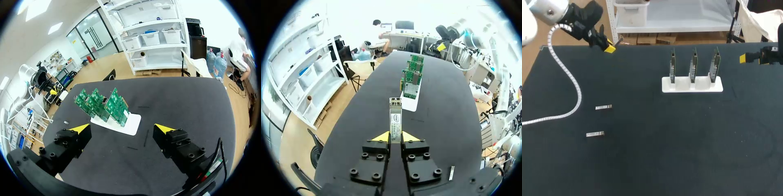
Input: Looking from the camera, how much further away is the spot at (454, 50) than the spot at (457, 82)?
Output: The spot at (454, 50) is farther by 149.7 cm.
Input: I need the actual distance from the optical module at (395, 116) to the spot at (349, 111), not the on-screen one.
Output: About 30.6 cm.
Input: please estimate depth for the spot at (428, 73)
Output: Close to 51.2 cm.
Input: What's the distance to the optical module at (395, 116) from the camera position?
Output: The depth is 10.7 cm.
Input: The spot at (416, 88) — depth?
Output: About 29.5 cm.
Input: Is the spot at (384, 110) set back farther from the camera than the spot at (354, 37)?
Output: no
